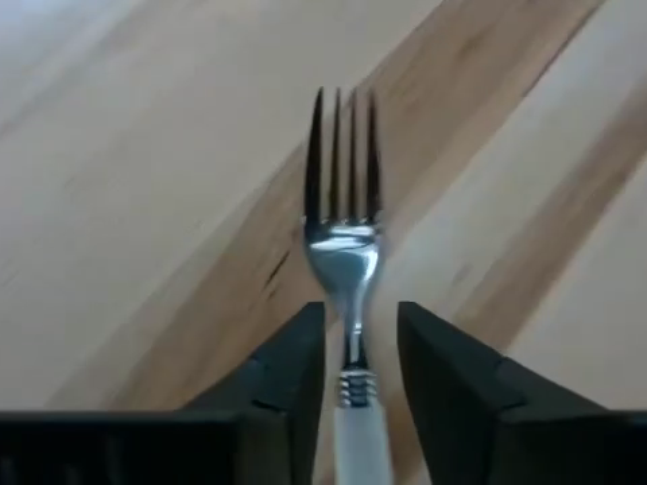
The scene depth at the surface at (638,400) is 0.137 m.
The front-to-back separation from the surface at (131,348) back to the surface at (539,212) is 0.024 m.
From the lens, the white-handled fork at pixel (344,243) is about 0.127 m away.
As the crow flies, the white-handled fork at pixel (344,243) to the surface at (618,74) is 0.130 m.
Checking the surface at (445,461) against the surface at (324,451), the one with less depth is the surface at (445,461).
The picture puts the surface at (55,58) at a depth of 0.142 m.
